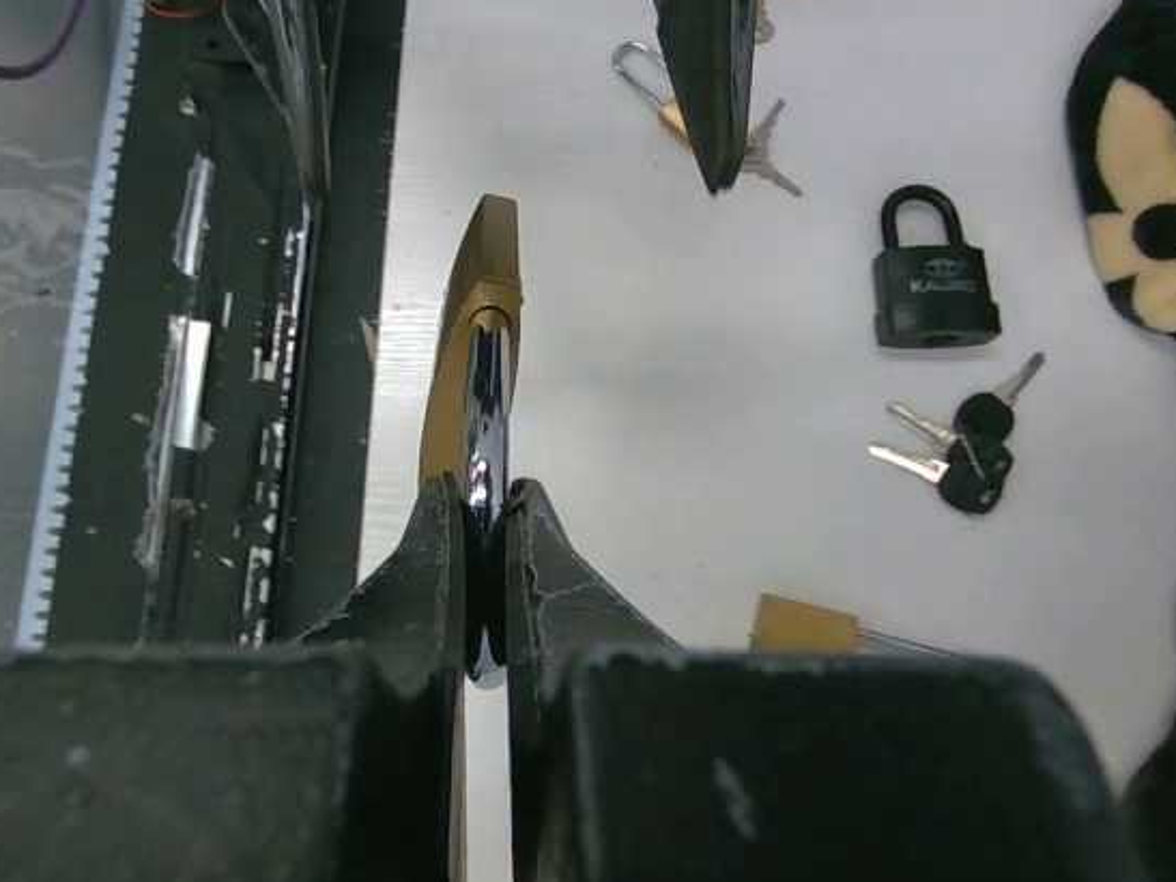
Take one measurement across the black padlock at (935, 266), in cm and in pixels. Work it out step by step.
True size ≈ 5.3 cm
Opposite edges: (873, 269), (983, 264)
Size in the image = √((983 - 873)² + (269 - 264)²) = 110 px
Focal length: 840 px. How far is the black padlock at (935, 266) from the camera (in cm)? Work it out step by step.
Distance from the camera = focal length · true size / size in the image = 840 · 5.3 / 110 = 40.5 cm
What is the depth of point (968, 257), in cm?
42.1
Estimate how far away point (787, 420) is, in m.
0.43
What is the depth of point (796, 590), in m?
0.41
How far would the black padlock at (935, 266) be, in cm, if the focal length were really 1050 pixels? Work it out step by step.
Distance from the camera = focal length · true size / size in the image = 1050 · 5.3 / 110 = 50.6 cm
